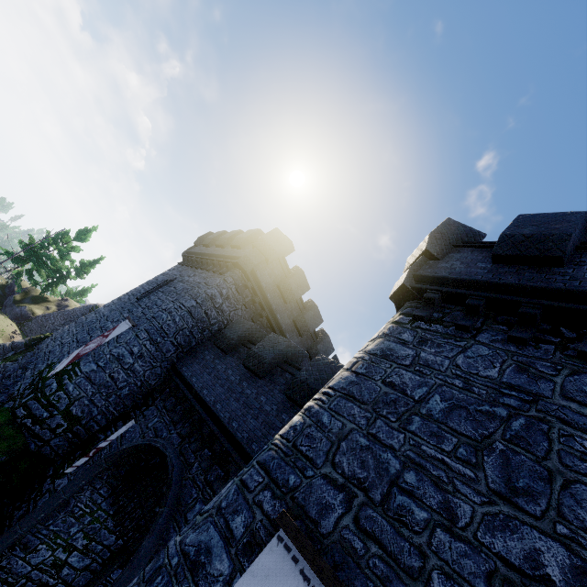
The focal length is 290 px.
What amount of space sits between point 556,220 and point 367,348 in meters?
5.37

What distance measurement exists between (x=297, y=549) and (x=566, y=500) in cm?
339

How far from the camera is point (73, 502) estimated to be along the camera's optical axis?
34.9 feet

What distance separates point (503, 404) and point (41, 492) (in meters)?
15.3

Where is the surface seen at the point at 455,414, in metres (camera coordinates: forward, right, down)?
(4.92, 2.71, 2.02)

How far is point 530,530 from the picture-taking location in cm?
343

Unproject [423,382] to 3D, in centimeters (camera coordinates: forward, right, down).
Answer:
(568, 251, 171)

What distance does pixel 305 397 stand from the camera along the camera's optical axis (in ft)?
29.4

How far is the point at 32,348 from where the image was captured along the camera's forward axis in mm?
17891

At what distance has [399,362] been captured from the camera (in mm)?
6312

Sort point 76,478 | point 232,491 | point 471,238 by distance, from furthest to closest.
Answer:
point 76,478
point 471,238
point 232,491

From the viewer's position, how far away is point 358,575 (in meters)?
3.64

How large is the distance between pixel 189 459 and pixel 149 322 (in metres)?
6.99

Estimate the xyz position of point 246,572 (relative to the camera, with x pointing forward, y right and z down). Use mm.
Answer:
(4020, -647, 3825)

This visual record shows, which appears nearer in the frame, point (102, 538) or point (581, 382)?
point (581, 382)

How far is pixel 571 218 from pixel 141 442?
1466 cm

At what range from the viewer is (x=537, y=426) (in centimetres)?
432

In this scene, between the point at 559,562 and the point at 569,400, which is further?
the point at 569,400

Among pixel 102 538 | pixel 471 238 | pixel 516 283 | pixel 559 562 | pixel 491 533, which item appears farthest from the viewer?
pixel 102 538

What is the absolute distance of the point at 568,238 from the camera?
6.30 m

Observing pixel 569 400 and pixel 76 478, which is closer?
pixel 569 400

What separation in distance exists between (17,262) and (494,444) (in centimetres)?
4035

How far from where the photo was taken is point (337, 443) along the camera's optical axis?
5250 millimetres
